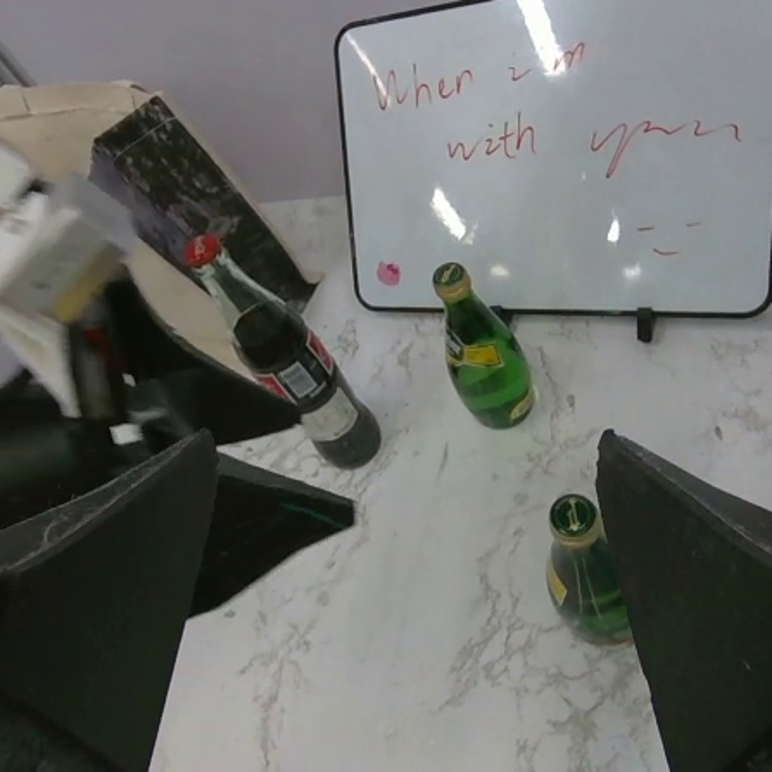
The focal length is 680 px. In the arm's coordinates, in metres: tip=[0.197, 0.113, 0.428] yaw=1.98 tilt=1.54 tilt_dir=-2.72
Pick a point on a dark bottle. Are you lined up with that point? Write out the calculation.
Dark bottle: at (303, 384)
Going straight down, the gripper lands at: (613, 747)
Gap right in the picture ≈ -0.185 m
Gap up in the picture ≈ 0.251 m
Picture right, in the arm's axes = (cos(yaw), sin(yaw)) = (cos(1.98), sin(1.98)) = (-0.398, 0.917)
Picture up, in the arm's axes = (-sin(yaw), cos(yaw)) = (-0.917, -0.398)
Move = gap right * picture right + gap up * picture up = -0.185 * (-0.398, 0.917) + 0.251 * (-0.917, -0.398) = (-0.157, -0.270) m
Goal = tip + move = (0.197, 0.113) + (-0.157, -0.270) = (0.040, -0.157) m
Distance to move = sqrt((-0.157)^2 + (-0.270)^2) = 0.312 m
Lined up (within 0.02 m)? 0.312 >= 0.02, so no
